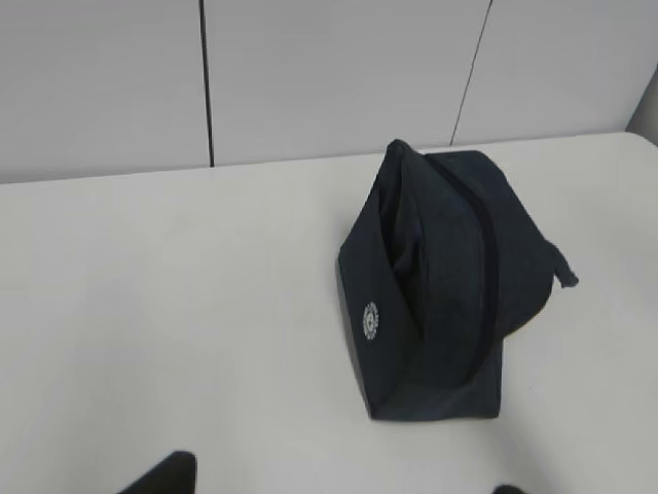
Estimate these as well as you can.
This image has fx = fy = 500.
Which is nearest the camera out of the surface at x=439, y=270 and the surface at x=293, y=327?
A. the surface at x=293, y=327
B. the surface at x=439, y=270
Answer: B
Distance from camera: which is greater, the surface at x=415, y=374 or the surface at x=282, y=350?
A. the surface at x=415, y=374
B. the surface at x=282, y=350
Answer: B
Give me the range from the camera to the surface at x=417, y=420.
A. 7.7 centimeters
B. 16.4 centimeters
C. 35.1 centimeters
Answer: C
